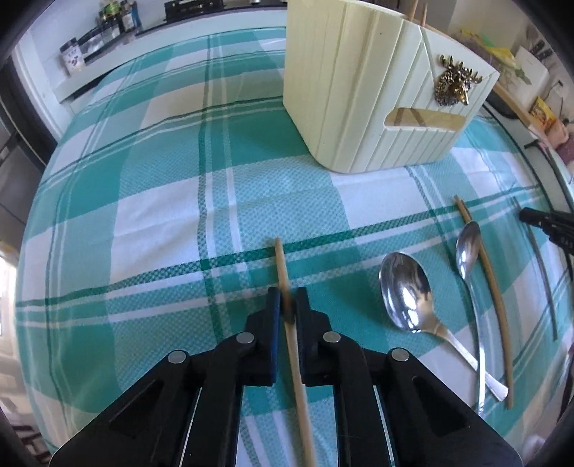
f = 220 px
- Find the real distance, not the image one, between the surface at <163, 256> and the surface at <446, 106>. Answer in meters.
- Best guess: 0.22 meters.
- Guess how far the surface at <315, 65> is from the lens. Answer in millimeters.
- Somewhere near 112 millimeters.
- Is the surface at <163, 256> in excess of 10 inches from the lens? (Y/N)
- N
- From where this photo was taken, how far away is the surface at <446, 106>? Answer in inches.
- Estimated at 4 inches.
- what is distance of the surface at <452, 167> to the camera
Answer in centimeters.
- The depth is 18 centimeters.
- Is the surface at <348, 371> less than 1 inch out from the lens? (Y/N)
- N
